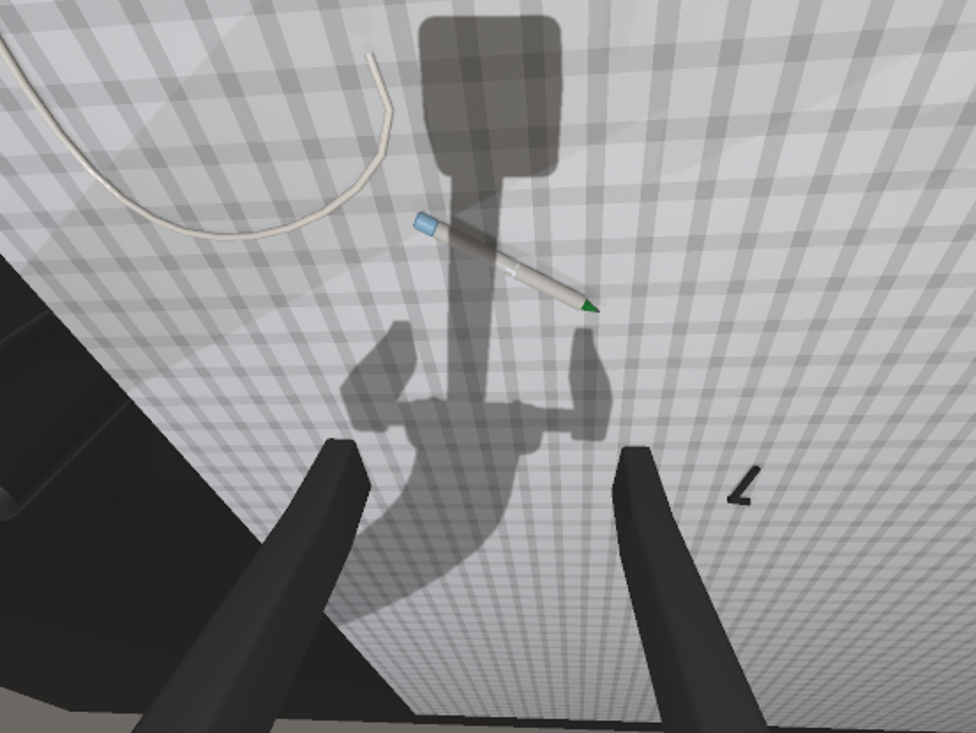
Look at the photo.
Along the approach direction, how far must the gripper still advance to reach the hex key? Round it. Reply in plain English.
The forward distance from the fingertips along the gripper's axis to the hex key is 10 cm.

Measure the gap from the fingertips to the pen. Round it. Reply in plain English.
Distance from the fingertips to the pen: 10 cm.

How far must the jaws travel forward to reach the level of the surface at (814, 484)? Round it. Reply in plain English.
Looking down the gripper's axis, the fingertips are behind the surface at (814, 484) by 10 cm.

What side-to-side motion aligns the claw with the hex key? Round it. Reply in plain English.
The left-right offset of the hex key with respect to the end effector is 14 cm right.

How far left or right of the fingertips is the surface at (814, 484)? Round it. Reply in plain English.
Measured sideways from the fingers, the position of the surface at (814, 484) is 19 cm right.

Is the gripper lined up with the surface at (602, 219) to within 1.9 cm? True or false?
false

Compared with the jaws, is the surface at (802, 27) on the left or the right? Reply in plain English.
Measured against the claw, the surface at (802, 27) lies right.

